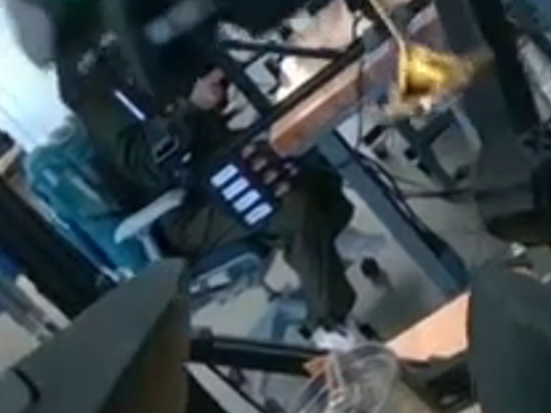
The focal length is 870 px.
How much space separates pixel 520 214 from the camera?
2.187 feet

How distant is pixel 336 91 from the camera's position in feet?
6.572

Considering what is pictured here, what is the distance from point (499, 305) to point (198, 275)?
7.724 ft

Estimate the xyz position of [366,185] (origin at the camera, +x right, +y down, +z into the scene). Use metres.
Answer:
(0.218, -0.054, 2.097)

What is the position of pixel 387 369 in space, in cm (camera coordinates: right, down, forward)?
(5.6, 8.1, 44.2)

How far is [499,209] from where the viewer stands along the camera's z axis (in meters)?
0.676

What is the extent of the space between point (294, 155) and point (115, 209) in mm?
636

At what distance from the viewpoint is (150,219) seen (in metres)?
2.384

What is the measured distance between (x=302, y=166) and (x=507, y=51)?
155.1 cm

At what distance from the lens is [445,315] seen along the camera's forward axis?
896 mm

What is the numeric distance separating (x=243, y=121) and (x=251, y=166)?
127mm

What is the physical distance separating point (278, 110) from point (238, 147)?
0.139m

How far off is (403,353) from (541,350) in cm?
82.9

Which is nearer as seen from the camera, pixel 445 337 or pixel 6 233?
pixel 6 233

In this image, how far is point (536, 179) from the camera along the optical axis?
65.4cm

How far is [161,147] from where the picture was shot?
91.18 inches

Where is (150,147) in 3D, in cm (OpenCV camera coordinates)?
(-34.0, -16.1, 234.0)

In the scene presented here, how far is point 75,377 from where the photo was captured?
74 millimetres

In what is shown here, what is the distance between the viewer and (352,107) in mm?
2018

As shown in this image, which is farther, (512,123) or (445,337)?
(445,337)
